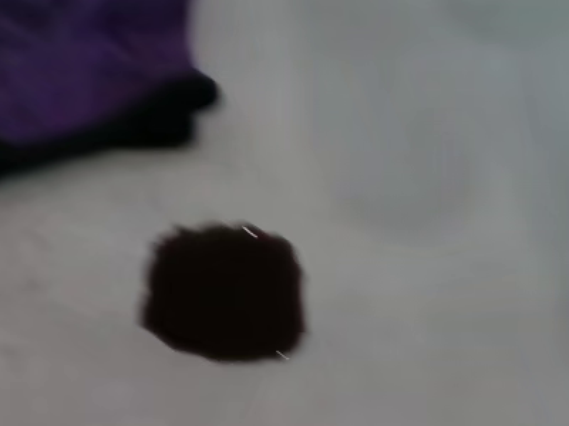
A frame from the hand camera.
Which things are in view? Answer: A dark ragged-edged patch, a purple item with a black edge, and a pale surface.
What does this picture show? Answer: It is a blurry view of a dark, rough-edged patch on a pale surface, with a purple and black item at the upper left.
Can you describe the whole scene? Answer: A dark, nearly black patch with a ragged edge sits on a pale greyish-white surface. At the upper left, part of a purple item with a black edge comes into view. The image is blurry, and the right side is mostly plain pale surface.
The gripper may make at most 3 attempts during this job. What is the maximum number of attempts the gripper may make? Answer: The gripper may make at most 3 attempts.
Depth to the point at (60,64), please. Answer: Approx. 374 mm
